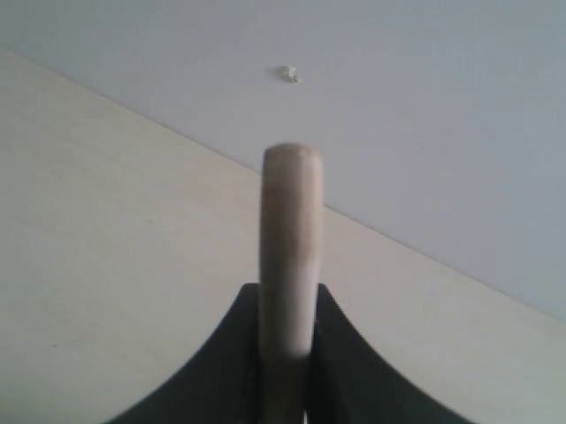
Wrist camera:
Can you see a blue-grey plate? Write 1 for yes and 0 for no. 0
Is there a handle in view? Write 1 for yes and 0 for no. 1
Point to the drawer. No drawer in view.
